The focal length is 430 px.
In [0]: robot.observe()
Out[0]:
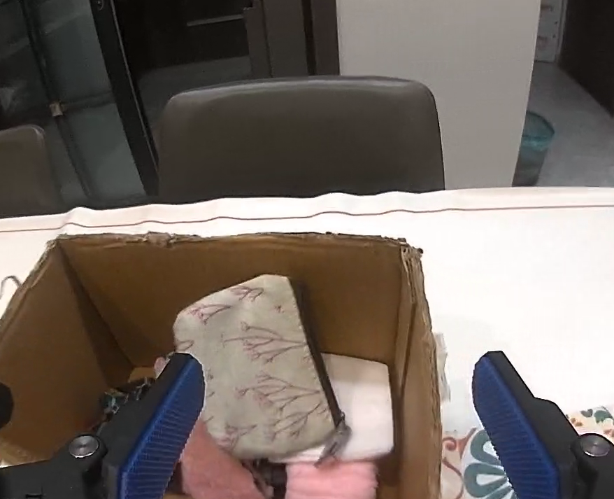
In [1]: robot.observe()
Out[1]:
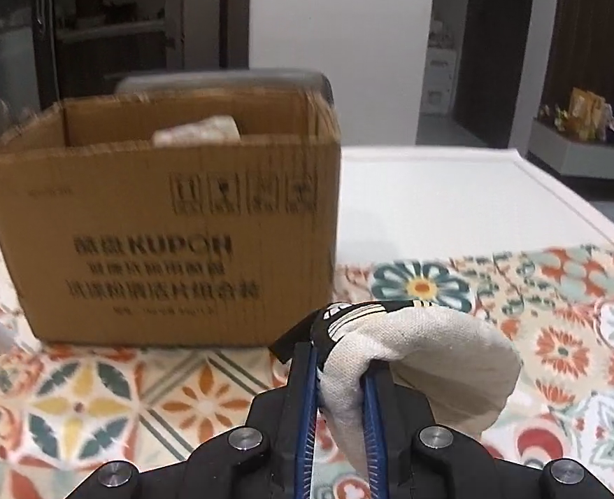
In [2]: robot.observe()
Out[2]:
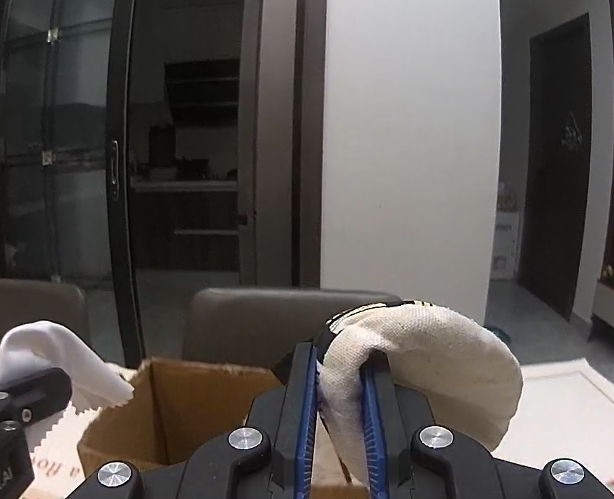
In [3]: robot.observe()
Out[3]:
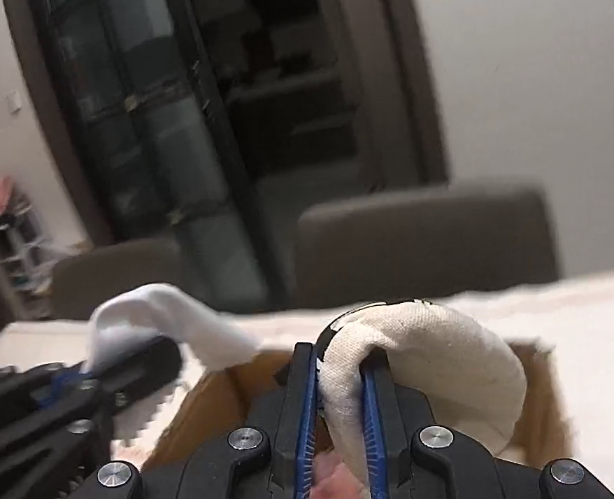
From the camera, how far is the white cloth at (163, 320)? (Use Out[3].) ~6.8 inches
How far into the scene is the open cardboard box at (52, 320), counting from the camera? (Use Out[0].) ~9.8 inches
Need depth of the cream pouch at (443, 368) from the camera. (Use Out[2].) ~4.4 inches
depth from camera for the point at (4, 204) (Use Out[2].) ~61.7 inches
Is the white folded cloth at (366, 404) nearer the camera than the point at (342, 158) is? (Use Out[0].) Yes
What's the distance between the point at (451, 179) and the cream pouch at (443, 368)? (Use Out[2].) ~52.9 inches
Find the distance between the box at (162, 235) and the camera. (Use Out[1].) ~9.7 inches
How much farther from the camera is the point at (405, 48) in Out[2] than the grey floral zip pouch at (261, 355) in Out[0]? 40.2 inches
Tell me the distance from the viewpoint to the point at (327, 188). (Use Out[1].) ~9.4 inches
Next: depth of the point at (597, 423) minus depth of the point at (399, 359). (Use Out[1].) ~5.0 inches
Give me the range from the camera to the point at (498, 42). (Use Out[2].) ~48.7 inches
